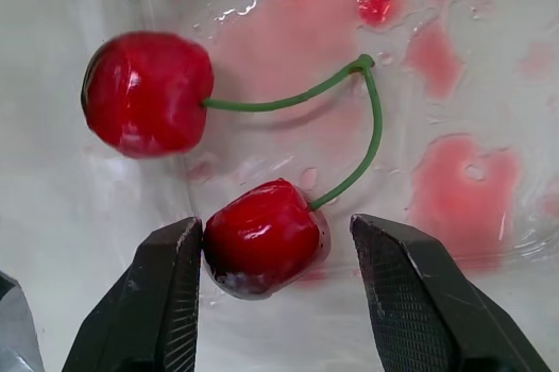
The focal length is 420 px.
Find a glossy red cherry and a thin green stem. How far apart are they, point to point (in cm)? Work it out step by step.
Glossy red cherry: at (149, 80), depth ≈ 8.8 cm
Thin green stem: at (363, 61), depth ≈ 10.0 cm
Difference across the image ≈ 5.0 cm
Depth difference = 10.0 − 8.8 = 1.2 cm
Distance = √(difference across the image² + depth difference²) = √(5.0² + 1.2²) = 5.1 cm
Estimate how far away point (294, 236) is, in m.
0.099
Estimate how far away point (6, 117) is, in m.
0.125
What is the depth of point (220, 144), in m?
0.115
